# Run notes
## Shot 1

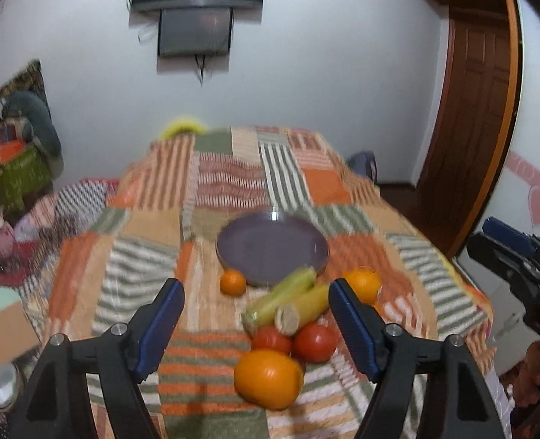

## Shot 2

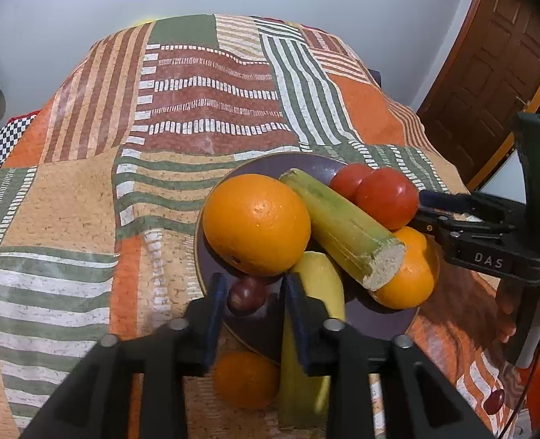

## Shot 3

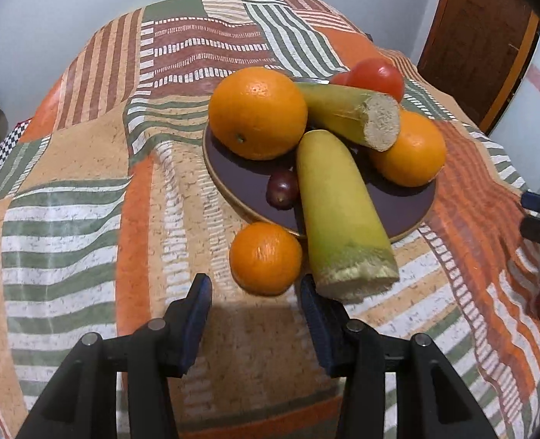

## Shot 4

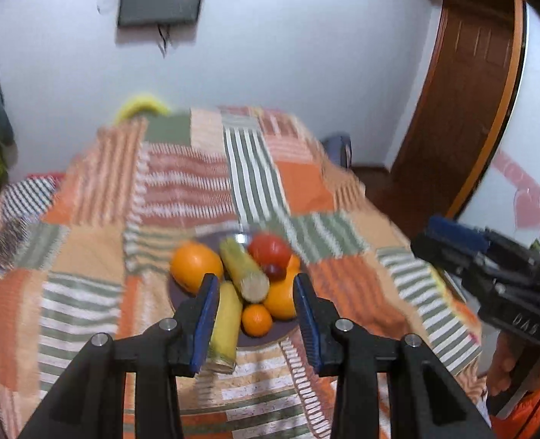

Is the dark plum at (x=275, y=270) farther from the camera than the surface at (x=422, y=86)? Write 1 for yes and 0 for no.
0
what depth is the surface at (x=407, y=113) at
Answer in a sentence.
That's 175.3 cm.
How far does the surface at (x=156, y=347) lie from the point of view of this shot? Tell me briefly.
Roughly 6.1 cm from the viewpoint.
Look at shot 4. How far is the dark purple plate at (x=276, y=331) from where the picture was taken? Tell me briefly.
Looks like 26.2 cm.
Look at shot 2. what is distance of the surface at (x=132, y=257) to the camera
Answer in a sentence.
Its depth is about 15.5 cm.
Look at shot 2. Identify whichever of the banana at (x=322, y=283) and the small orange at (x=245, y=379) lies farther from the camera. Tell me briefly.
Looks like the banana.
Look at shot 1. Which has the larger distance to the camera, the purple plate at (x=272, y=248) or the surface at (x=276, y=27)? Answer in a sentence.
The farther one is the surface at (x=276, y=27).
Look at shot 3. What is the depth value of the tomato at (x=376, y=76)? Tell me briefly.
Roughly 13.1 cm.
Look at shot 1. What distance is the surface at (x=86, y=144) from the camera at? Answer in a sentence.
It's roughly 108.1 cm from the lens.
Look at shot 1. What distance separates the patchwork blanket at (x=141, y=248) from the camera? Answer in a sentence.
The camera is 35.6 cm from the patchwork blanket at (x=141, y=248).
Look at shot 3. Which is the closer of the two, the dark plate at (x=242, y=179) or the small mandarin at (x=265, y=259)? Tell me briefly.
The small mandarin, I think.
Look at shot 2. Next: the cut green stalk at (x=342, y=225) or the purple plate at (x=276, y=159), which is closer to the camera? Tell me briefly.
the cut green stalk
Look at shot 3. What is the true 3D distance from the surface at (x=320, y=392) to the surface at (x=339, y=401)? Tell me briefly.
Around 1.1 cm, point to point.
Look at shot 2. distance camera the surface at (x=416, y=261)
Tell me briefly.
Around 13.9 cm.
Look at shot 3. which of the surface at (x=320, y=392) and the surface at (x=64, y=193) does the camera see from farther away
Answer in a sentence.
The surface at (x=64, y=193) sits farther back.
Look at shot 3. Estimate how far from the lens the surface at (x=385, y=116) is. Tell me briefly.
Depth: 11.8 cm.
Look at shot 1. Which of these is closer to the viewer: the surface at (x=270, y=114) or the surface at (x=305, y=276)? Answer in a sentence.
The surface at (x=305, y=276) is closest.
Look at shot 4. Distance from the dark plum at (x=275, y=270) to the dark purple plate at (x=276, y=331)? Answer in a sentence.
My estimate is 7.5 cm.
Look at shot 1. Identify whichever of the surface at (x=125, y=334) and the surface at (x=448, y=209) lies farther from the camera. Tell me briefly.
Looks like the surface at (x=448, y=209).
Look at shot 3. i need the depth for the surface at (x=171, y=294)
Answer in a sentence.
The camera is 11.6 cm from the surface at (x=171, y=294).
